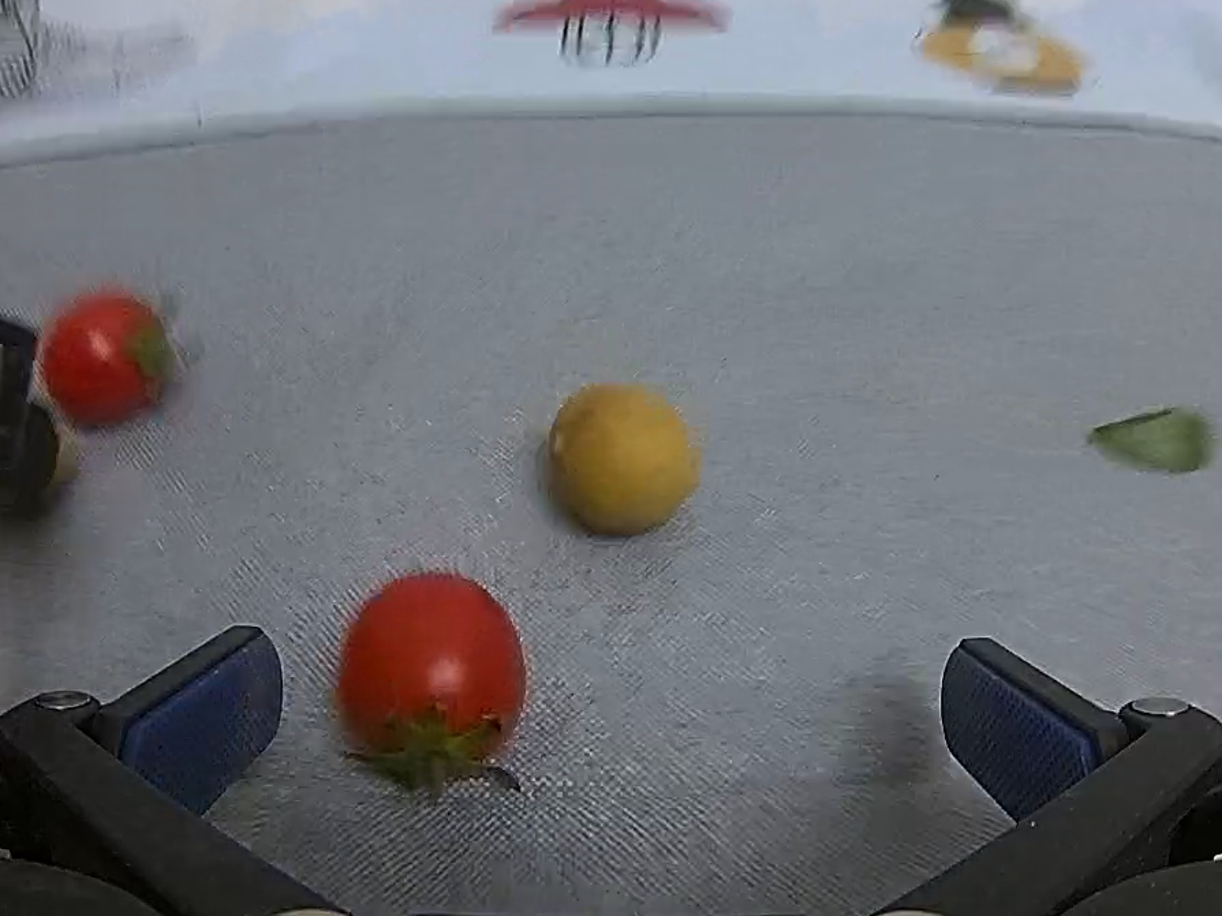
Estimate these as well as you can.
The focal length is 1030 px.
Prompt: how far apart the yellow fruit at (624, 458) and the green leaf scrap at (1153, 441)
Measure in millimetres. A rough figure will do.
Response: approx. 118 mm

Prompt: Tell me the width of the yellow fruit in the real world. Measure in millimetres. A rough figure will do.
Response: approx. 29 mm

